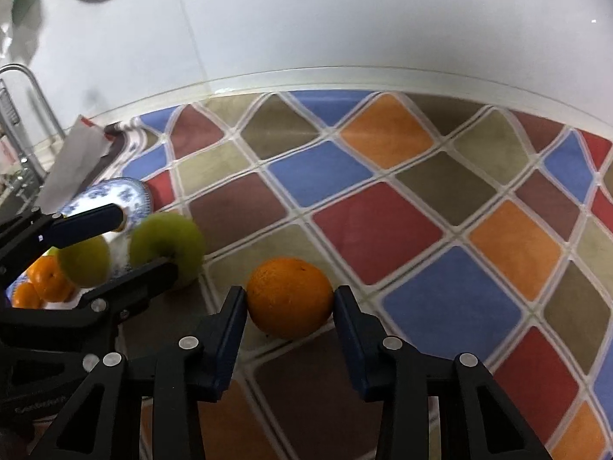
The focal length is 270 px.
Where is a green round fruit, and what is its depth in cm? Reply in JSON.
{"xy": [83, 262], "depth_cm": 15.0}
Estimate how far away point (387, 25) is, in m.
0.184
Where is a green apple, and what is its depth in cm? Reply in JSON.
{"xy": [172, 236], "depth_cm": 14.0}
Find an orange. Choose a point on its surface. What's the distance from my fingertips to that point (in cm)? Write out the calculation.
Where the fingertips would meet: pixel (292, 294), depth ≈ 12.9 cm
Orange: pixel (289, 293), depth ≈ 10.8 cm
Forward = object depth − fingertip depth = 10.8 − 12.9 = -2.1 cm
Right of the fingertips ≈ -0.1 cm
Down from the fingertips ≈ -0.7 cm
Total distance = √(forward² + right² + down²) = √((-2.1)² + (-0.1)² + (-0.7)²) = 2.2 cm
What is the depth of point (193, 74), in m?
0.273
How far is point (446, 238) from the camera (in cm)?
15.3
